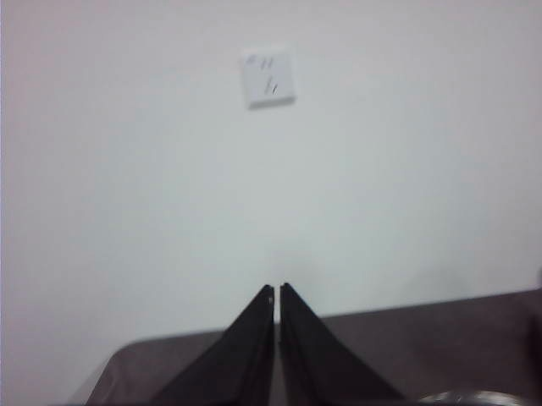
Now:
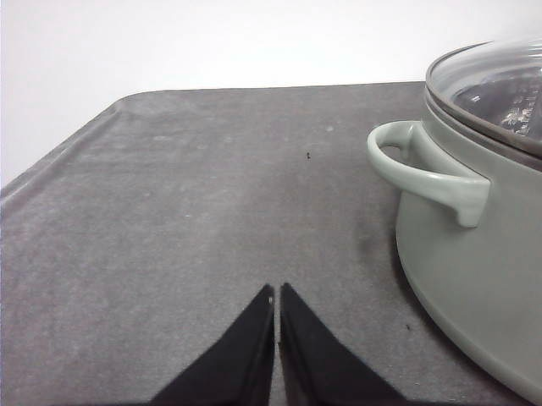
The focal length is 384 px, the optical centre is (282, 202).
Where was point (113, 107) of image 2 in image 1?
[109, 372]
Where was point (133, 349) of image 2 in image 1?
out of view
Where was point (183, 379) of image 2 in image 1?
on the gripper
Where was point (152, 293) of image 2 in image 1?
out of view
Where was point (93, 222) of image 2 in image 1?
out of view
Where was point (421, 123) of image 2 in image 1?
out of view
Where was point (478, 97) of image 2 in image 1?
out of view
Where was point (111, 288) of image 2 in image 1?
out of view
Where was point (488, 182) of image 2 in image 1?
out of view
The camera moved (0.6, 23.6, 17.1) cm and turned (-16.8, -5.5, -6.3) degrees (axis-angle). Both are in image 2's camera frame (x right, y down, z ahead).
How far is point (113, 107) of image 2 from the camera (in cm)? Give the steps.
Match in image 1: (109, 372)
Lens distortion: small
Without the rotation = (109, 372) rotated by (16.8, 5.5, 6.3) degrees = (152, 231)
Shift in y = 231 - 107 = 124 px
Pixels from centre = 231 - 202 = 29 px
Depth = (focal length · move down - pixels from centre · move ahead) / shift = (384 · 23.6 - 29 · 17.1) / 124 = (9062.4 - 495.9) / 124 = 8566.5 / 124 = 69.1 cm
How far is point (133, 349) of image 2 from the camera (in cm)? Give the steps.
Match in image 1: out of view, so can't triangulate
Estimated depth ≈ 25.4 cm
